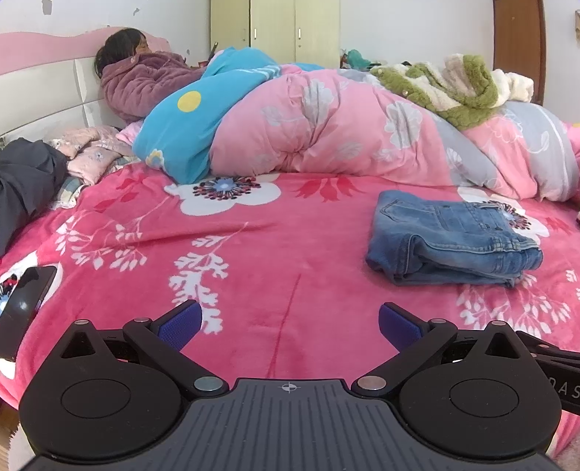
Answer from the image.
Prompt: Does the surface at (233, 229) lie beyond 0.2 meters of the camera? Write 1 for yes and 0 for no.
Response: 1

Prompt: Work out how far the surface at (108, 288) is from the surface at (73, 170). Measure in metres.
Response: 0.454 meters

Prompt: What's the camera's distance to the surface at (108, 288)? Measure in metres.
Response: 0.282 meters

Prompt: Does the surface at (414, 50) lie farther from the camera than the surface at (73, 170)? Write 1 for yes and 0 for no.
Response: 1

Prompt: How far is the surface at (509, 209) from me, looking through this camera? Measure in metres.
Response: 0.491 meters

